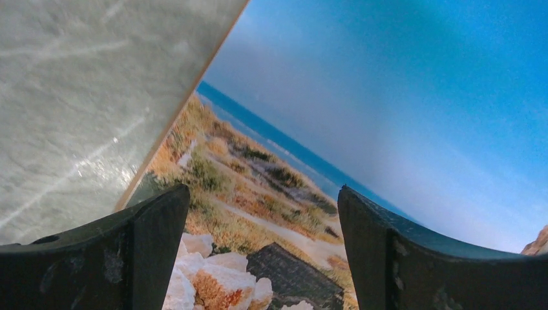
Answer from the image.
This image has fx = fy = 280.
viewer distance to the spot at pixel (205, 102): 157 mm
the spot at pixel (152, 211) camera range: 105 mm
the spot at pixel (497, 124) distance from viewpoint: 197 mm
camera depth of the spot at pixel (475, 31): 177 mm
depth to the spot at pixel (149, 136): 159 mm
